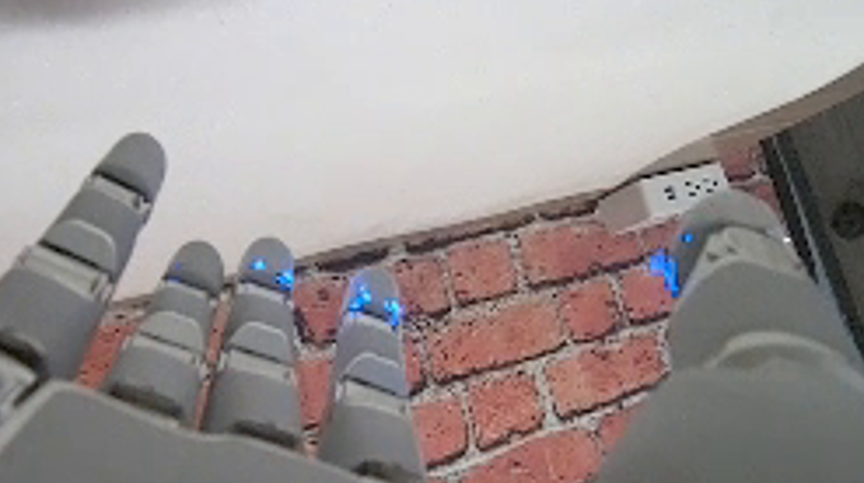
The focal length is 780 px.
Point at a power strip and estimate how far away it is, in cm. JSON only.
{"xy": [652, 197], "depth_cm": 88.1}
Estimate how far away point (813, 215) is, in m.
2.034
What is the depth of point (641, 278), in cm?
96.0
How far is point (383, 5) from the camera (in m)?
0.282
